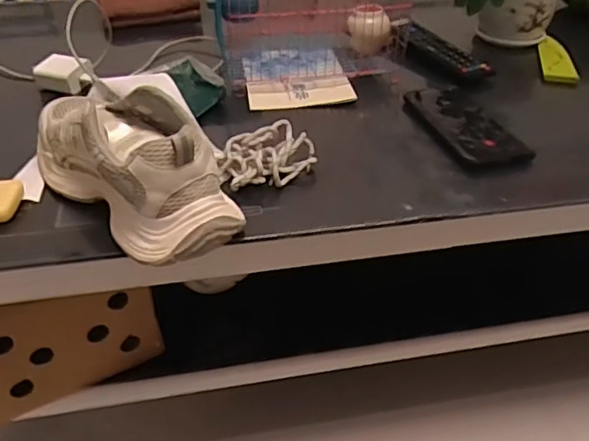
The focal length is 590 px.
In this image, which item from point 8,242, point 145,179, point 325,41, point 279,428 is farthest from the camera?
point 279,428

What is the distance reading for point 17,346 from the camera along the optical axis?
600mm

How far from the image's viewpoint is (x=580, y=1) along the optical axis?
34.72 inches

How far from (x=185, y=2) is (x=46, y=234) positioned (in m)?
0.526

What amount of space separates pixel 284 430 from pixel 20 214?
0.641m

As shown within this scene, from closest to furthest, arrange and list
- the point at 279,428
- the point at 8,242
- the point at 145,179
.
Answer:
1. the point at 145,179
2. the point at 8,242
3. the point at 279,428

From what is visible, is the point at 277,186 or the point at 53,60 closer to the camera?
the point at 277,186

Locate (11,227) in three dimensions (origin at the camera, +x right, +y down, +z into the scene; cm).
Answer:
(-25.4, 0.6, 52.6)

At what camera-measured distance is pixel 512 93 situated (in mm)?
891

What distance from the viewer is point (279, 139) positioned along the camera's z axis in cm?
58.1

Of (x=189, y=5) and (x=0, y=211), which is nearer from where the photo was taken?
(x=0, y=211)

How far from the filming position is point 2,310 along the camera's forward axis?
0.578 metres

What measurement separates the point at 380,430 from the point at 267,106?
0.619 m

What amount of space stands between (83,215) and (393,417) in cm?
73.9

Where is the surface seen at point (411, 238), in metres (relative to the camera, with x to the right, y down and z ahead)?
(0.210, 0.032, 1.049)

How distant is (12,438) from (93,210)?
454mm

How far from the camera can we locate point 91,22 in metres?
0.913

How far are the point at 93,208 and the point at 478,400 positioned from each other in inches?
33.53

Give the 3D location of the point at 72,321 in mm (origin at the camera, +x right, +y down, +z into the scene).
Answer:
(-235, 107, 621)

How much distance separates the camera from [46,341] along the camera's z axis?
618mm

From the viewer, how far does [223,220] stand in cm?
46.7

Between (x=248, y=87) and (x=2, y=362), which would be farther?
(x=248, y=87)

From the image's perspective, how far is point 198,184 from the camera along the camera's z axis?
45.1 cm
